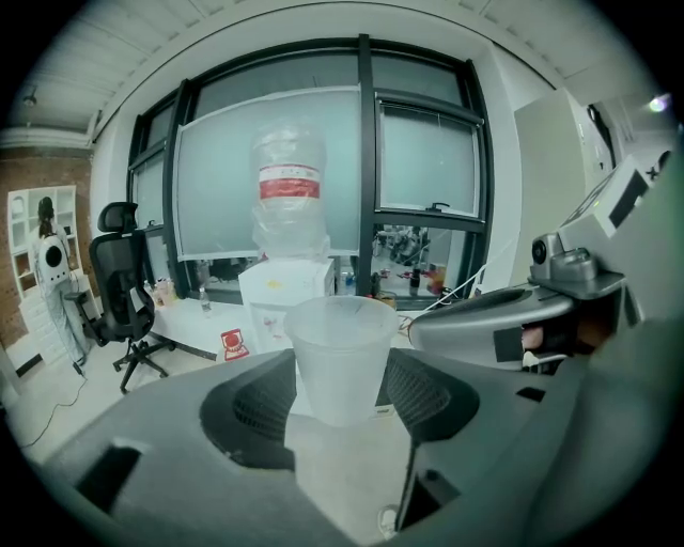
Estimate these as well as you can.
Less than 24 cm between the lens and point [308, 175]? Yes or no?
no
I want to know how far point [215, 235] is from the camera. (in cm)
106.3 cm or so.
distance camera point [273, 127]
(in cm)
Depth: 36.5 cm.
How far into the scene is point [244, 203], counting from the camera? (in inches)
Maybe 39.1 in.
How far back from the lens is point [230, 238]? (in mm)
Point [230, 238] sits about 1071 mm away.
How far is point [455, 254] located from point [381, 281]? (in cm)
Straight line: 74.6 cm.
